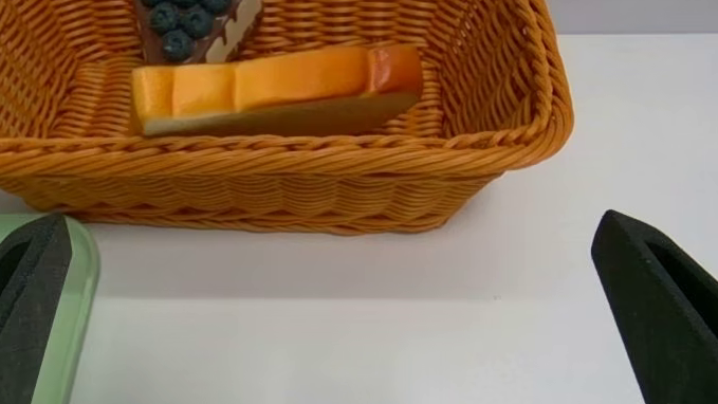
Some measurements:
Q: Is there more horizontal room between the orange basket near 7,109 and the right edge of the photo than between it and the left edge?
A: yes
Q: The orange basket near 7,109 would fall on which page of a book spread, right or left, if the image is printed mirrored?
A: right
